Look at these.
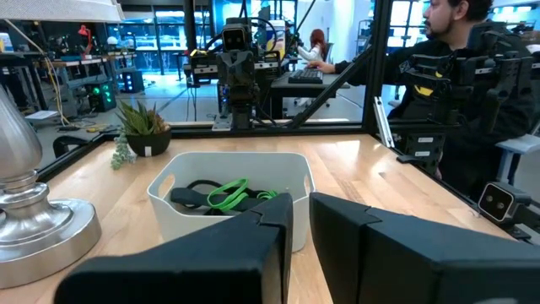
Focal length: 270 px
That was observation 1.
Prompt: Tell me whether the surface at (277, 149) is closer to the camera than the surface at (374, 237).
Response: no

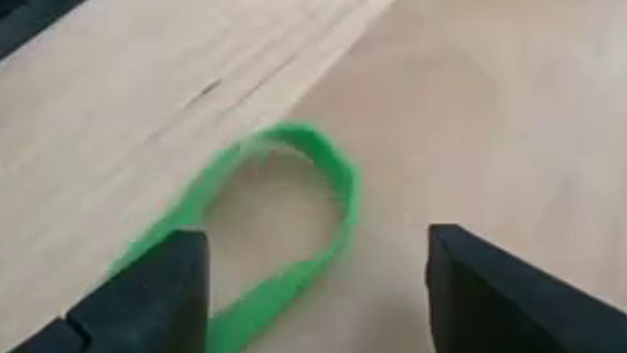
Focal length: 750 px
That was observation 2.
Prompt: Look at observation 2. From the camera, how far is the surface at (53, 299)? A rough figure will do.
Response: 0.1 m

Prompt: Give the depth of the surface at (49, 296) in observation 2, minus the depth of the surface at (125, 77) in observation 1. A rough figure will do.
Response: -4.0 m

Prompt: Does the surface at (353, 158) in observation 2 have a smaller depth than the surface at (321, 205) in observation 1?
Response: no

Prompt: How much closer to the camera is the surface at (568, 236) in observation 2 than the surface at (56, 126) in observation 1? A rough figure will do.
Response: 3.2 m

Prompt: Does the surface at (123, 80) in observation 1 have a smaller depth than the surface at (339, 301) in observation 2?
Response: no

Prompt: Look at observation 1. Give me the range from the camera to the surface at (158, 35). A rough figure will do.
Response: 4.1 m

